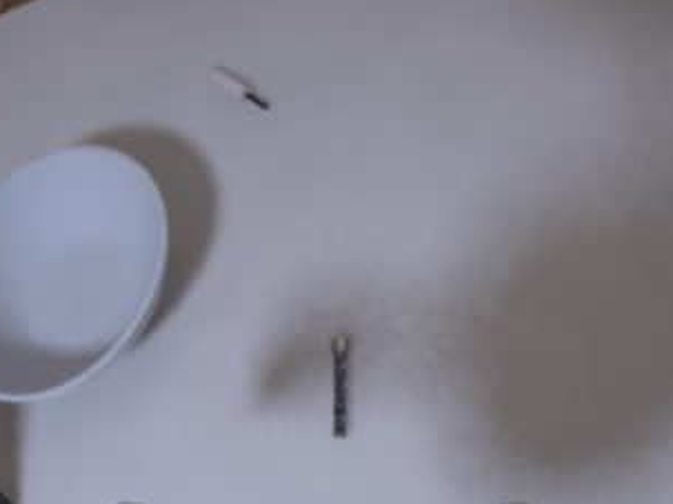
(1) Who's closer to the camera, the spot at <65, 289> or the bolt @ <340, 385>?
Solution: The bolt @ <340, 385>.
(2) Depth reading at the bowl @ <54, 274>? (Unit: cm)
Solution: Approx. 29 centimeters.
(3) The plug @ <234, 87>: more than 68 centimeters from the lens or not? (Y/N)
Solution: N.
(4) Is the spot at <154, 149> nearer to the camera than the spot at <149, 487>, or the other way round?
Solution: The spot at <149, 487>.
